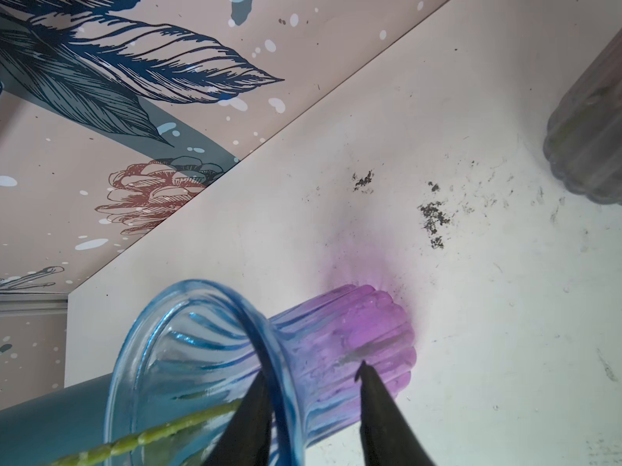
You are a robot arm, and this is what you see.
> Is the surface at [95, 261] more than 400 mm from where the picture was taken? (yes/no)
Yes
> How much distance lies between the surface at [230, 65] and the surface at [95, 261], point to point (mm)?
~549 mm
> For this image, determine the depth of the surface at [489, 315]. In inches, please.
~9.2 in
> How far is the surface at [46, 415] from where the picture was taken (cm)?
~23.4 cm
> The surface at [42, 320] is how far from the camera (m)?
~0.664 m
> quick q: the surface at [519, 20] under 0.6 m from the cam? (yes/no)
Yes
